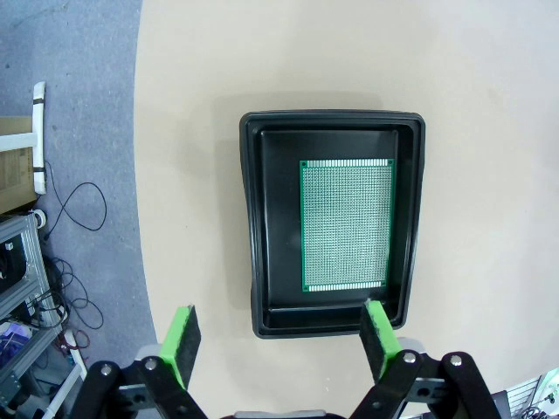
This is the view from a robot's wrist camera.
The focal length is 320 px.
<question>Work out whether the green BCB seen at (345,223) or the spot at (289,57) is the more distant one.
A) the green BCB seen at (345,223) B) the spot at (289,57)</question>
<answer>A)</answer>
<question>Depth to the spot at (453,245), please.
A) 0.391m B) 0.275m</question>
<answer>B)</answer>
<question>Taking 0.18m as the threshold, is the spot at (404,216) beyond it from the camera?
A) No B) Yes</question>
<answer>B)</answer>
